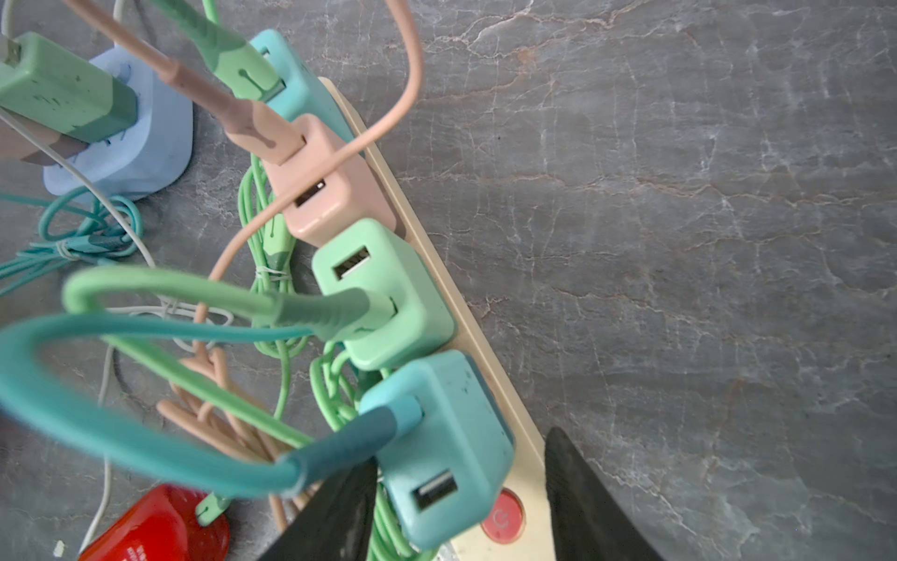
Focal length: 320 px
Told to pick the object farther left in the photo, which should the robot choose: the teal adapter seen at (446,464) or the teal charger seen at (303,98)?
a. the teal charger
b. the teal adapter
a
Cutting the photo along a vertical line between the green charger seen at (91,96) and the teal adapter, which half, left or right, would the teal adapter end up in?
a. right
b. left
a
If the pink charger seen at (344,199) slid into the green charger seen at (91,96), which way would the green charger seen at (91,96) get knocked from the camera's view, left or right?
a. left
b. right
a
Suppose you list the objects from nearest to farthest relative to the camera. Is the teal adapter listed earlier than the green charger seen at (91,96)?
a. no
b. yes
b
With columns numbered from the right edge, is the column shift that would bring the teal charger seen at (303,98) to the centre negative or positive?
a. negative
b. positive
a
